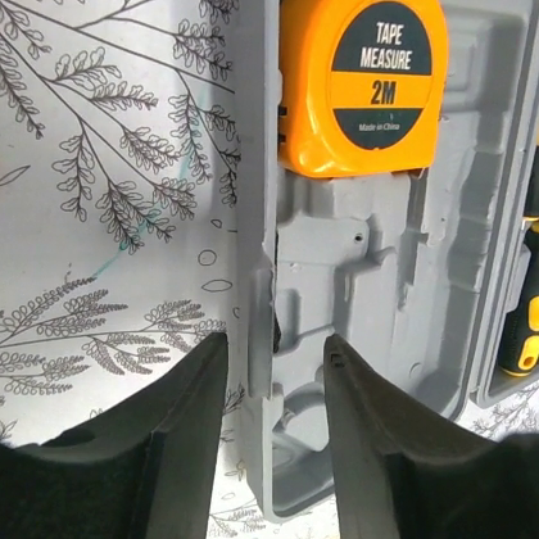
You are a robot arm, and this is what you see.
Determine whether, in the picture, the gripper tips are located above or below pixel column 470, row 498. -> above
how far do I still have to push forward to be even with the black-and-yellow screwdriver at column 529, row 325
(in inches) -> about 2.5 inches
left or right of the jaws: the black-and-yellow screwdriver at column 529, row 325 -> right
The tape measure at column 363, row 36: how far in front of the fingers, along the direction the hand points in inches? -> about 2.2 inches
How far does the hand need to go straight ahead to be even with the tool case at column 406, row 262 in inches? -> about 2.1 inches
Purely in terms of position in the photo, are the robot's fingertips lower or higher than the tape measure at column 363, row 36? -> lower
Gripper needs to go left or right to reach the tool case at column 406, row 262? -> right
